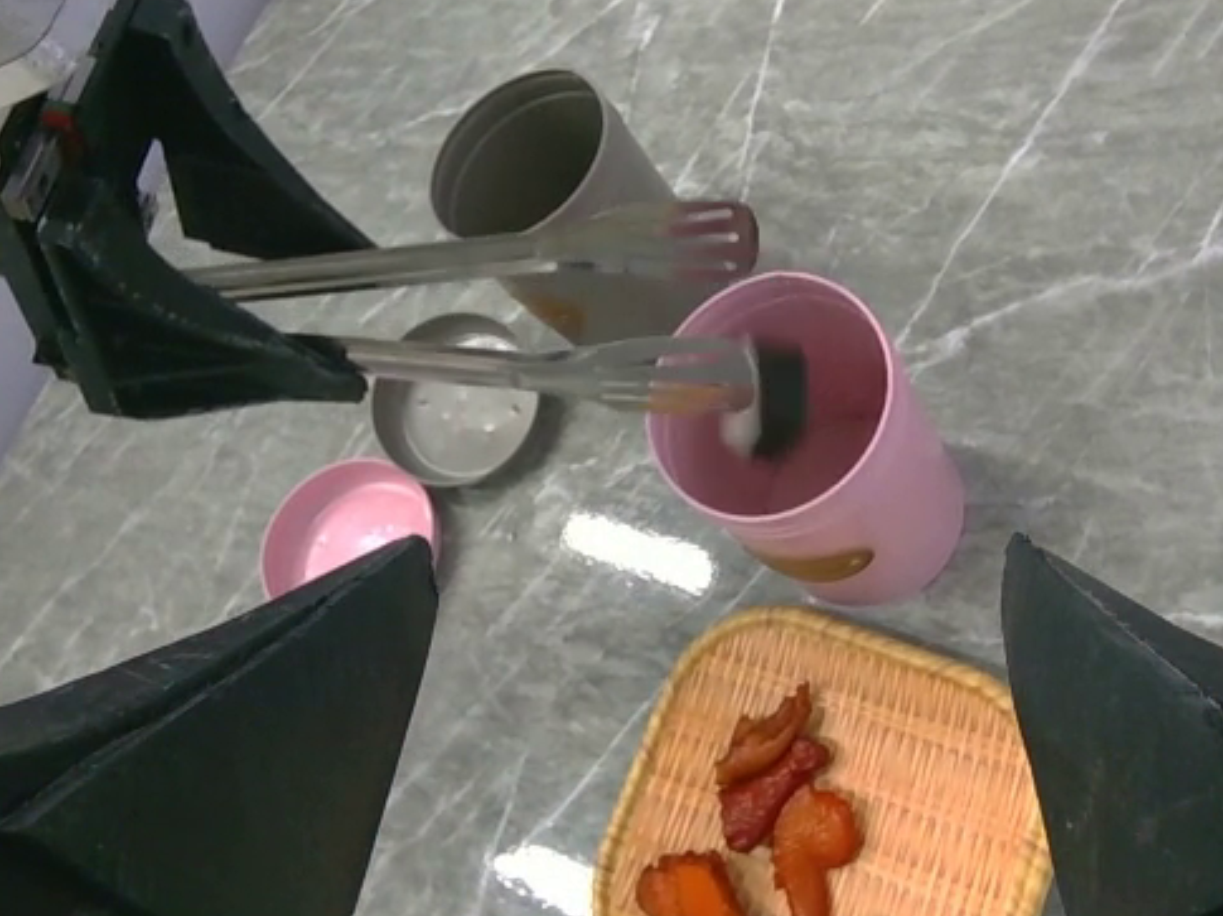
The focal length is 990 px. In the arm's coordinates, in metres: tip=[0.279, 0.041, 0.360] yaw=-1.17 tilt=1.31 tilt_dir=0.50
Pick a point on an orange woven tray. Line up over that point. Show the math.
Orange woven tray: pixel (944, 886)
Where the gripper would land: (1017, 774)
Offset right in the picture ≈ -0.034 m
Offset up in the picture ≈ -0.047 m
Picture right, in the arm's axes = (cos(yaw), sin(yaw)) = (cos(-1.17), sin(-1.17)) = (0.390, -0.921)
Picture up, in the arm's axes = (-sin(yaw), cos(yaw)) = (0.921, 0.390)
Move = offset right · picture right + offset up · picture up = -0.034 · (0.390, -0.921) + (-0.047) · (0.921, 0.390) = (-0.057, 0.013) m
Target = tip + move = (0.279, 0.041) + (-0.057, 0.013) = (0.222, 0.054) m
Distance to move = √((-0.057)² + 0.013²) = 0.058 m
Lined up before moving (within 0.02 m)? 0.058 ≥ 0.02, so no
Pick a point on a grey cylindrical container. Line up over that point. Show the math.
Grey cylindrical container: pixel (540, 152)
Where the gripper would land: (1017, 774)
Offset right in the picture ≈ -0.210 m
Offset up in the picture ≈ 0.322 m
Picture right, in the arm's axes = (cos(yaw), sin(yaw)) = (cos(-1.17), sin(-1.17)) = (0.390, -0.921)
Picture up, in the arm's axes = (-sin(yaw), cos(yaw)) = (0.921, 0.390)
Move = offset right · picture right + offset up · picture up = -0.210 · (0.390, -0.921) + 0.322 · (0.921, 0.390) = (0.215, 0.319) m
Target = tip + move = (0.279, 0.041) + (0.215, 0.319) = (0.494, 0.360) m
Distance to move = √(0.215² + 0.319²) = 0.385 m
Lined up before moving (within 0.02 m)? 0.385 ≥ 0.02, so no
